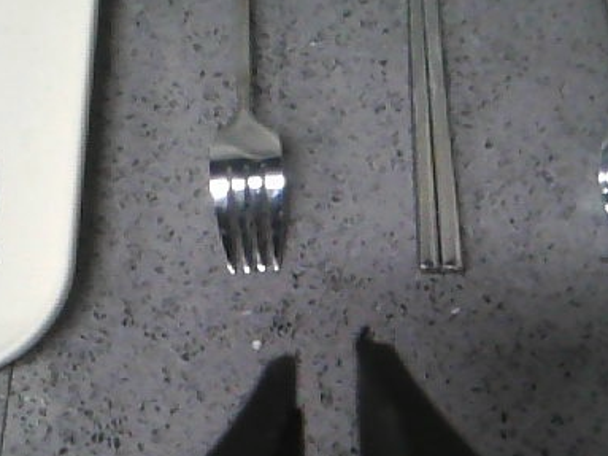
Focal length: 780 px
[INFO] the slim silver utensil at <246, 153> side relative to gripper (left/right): Left
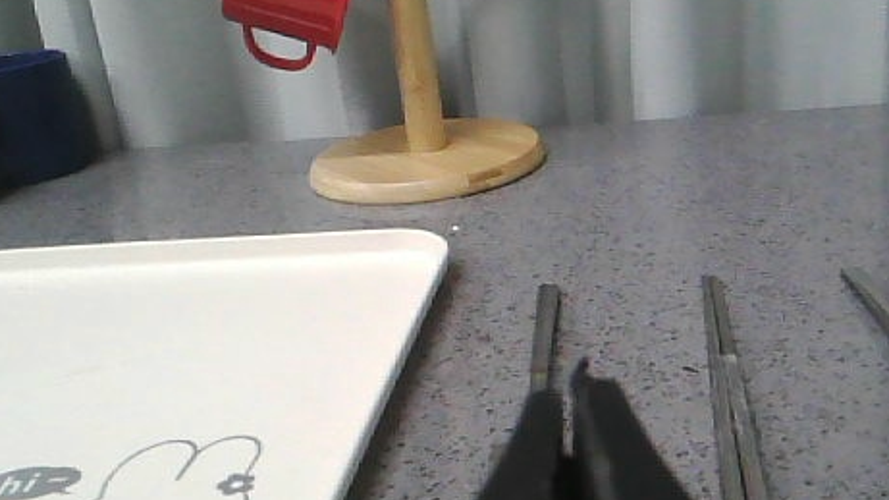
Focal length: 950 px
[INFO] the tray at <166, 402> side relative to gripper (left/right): Left
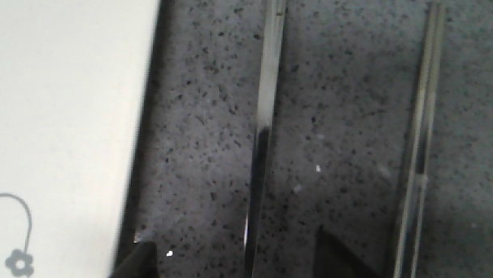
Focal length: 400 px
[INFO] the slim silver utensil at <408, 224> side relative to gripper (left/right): Right
